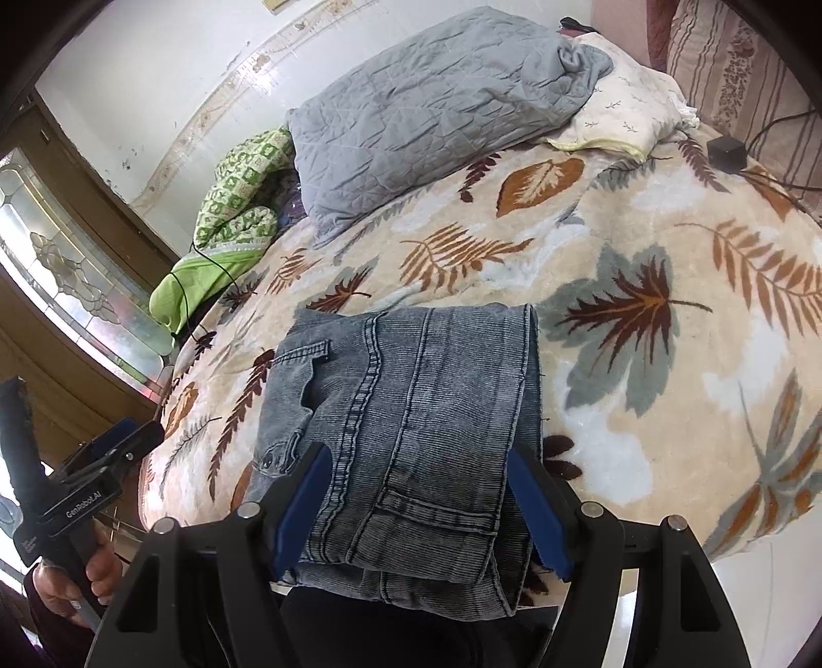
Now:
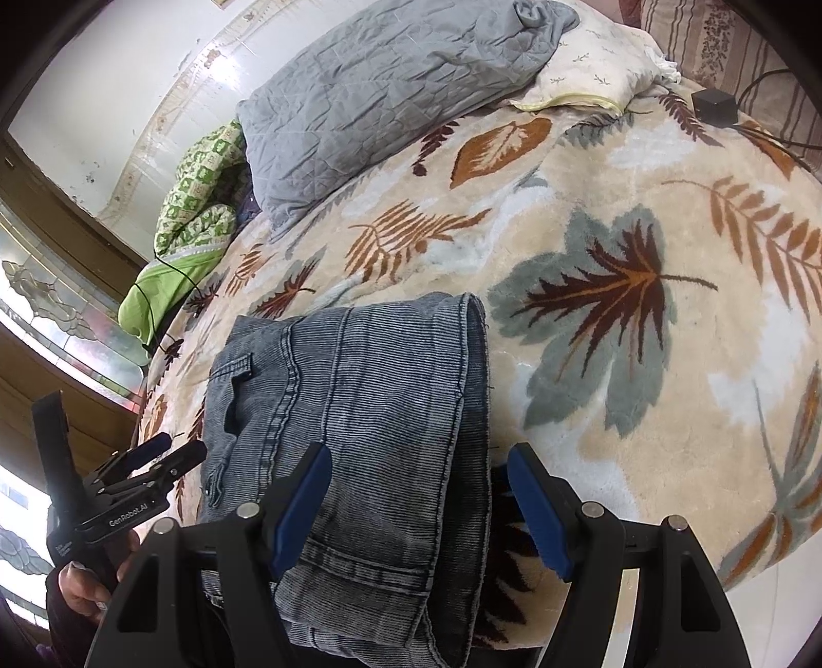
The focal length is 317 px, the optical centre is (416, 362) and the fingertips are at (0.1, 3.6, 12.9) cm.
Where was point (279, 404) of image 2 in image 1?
[362, 382]
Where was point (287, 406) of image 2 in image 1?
[371, 384]
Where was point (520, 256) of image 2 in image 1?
[562, 279]
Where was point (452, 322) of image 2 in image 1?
[519, 324]
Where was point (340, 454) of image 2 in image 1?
[424, 421]
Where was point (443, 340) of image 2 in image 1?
[511, 337]
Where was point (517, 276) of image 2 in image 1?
[560, 294]
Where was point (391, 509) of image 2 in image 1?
[466, 466]
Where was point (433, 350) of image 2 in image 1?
[502, 344]
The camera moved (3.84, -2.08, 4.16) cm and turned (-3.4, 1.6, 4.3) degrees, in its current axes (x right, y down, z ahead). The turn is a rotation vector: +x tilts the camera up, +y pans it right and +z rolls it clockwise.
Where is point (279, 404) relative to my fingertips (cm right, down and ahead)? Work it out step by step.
In image 1: (362, 382)
Lens distortion: too large to triangulate
Estimated depth ≈ 17.5 cm
Right of the camera ≈ -8.2 cm
Down from the camera ≈ 2.5 cm
From the fingertips = (right, down, depth) − fingertips = (-8.2, 2.5, 17.5) − (0.1, 3.6, 12.9) = (-8.3, -1.1, 4.6) cm
Is that point where the fingertips would close? no
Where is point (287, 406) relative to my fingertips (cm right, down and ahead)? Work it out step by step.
In image 1: (371, 384)
Lens distortion: too large to triangulate
Estimated depth ≈ 17.2 cm
Right of the camera ≈ -7.5 cm
Down from the camera ≈ 2.5 cm
From the fingertips = (right, down, depth) − fingertips = (-7.5, 2.5, 17.2) − (0.1, 3.6, 12.9) = (-7.6, -1.1, 4.3) cm
Is that point where the fingertips would close? no
